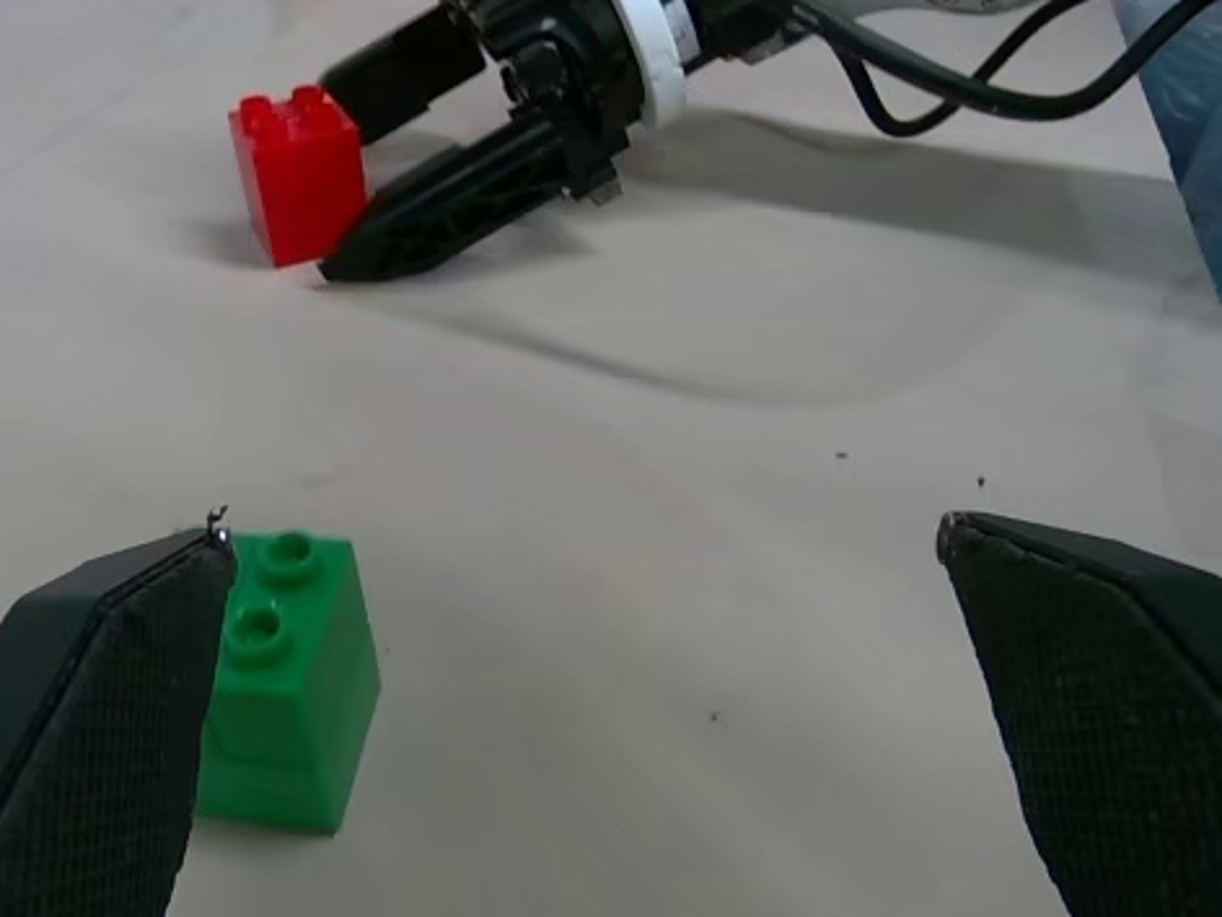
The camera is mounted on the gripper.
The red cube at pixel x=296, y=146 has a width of 3 centimeters.
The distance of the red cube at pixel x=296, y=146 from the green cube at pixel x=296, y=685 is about 18 centimeters.
